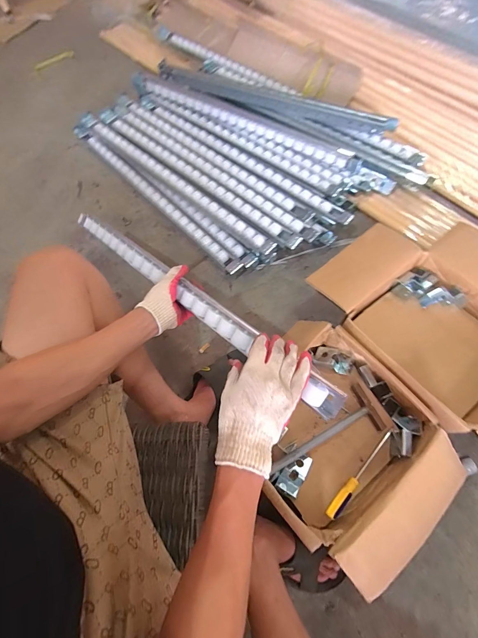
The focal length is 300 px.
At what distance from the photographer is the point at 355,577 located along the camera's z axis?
1.739 ft

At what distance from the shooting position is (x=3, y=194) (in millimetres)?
1162

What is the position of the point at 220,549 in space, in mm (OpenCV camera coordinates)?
(-18, 226, 305)

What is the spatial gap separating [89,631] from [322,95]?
4.801 feet

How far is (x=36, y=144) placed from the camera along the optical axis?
1.210 meters

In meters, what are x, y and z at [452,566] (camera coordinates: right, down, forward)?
(0.416, 0.481, 0.606)

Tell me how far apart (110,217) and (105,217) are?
0.015 metres

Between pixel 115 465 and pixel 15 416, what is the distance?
0.496ft

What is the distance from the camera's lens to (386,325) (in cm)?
76.1

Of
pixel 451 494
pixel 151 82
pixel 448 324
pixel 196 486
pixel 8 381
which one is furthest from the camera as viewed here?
pixel 151 82

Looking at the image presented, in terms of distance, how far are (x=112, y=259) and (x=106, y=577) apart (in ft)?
2.566

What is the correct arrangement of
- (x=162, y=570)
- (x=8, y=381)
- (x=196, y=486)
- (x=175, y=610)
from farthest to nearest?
(x=196, y=486) → (x=162, y=570) → (x=8, y=381) → (x=175, y=610)

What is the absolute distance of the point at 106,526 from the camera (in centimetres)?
38.9

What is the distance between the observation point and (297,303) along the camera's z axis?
2.798ft

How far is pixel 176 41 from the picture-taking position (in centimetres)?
136.9

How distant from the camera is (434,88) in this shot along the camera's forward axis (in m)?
1.044

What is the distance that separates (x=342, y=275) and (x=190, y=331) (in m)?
0.417

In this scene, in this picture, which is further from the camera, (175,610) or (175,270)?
(175,270)

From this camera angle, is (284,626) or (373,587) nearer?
(284,626)

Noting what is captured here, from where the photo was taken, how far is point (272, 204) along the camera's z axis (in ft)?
2.930

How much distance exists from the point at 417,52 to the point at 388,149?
0.494m

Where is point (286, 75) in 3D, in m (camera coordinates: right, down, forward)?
(0.194, -0.985, 1.209)

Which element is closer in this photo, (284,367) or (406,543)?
(284,367)
